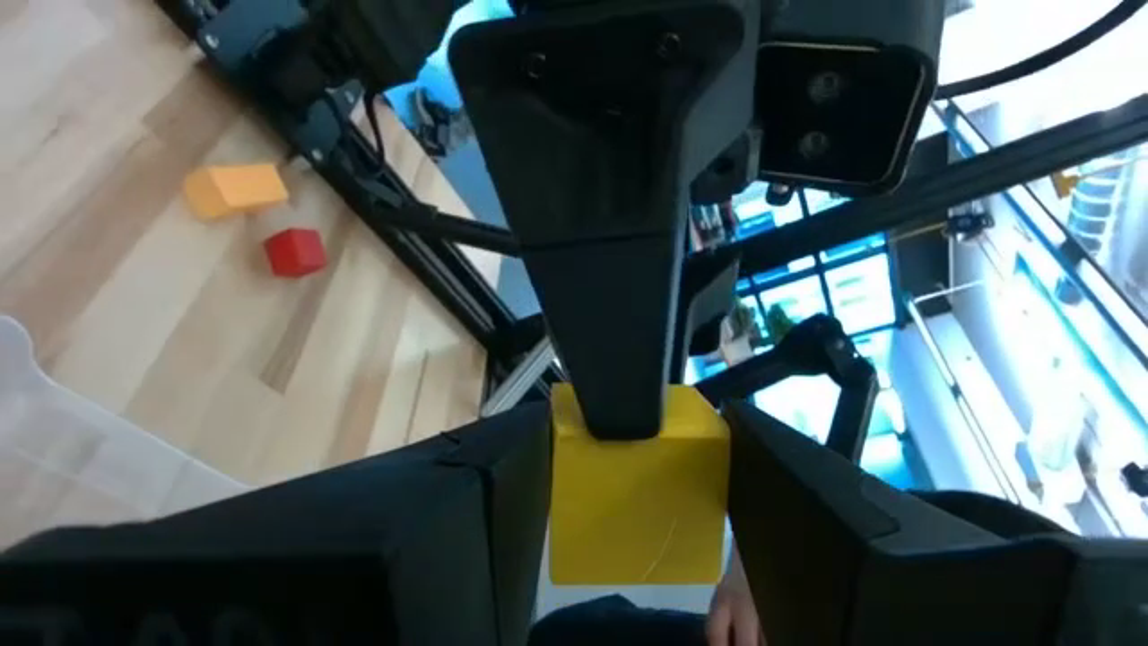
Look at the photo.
When the cube near column 296, row 253 is dragged toward the photo's centre, which side of it leads, right or left?
right

To nest the cube near column 296, row 253 onto the yellow block near column 639, row 490, which horizontal direction must the cube near column 296, row 253 move as the camera sees it: right or left?
right

Pick the item nearer the photo's left edge: the orange block near column 225, row 189 or the yellow block near column 639, row 490?
the orange block

If depth is the z coordinate along the optical axis, pointing away from the lens, is the depth of the orange block near column 225, row 189 higher than that of the yellow block near column 639, row 490?
yes

Which statement about distance from the camera is true: the yellow block near column 639, row 490 is nearer or the orange block near column 225, row 189 is nearer?
the yellow block is nearer

Counting pixel rows from the top of the image, which of the yellow block near column 639, row 490 or the orange block near column 225, row 189 has the lower row index?
the orange block

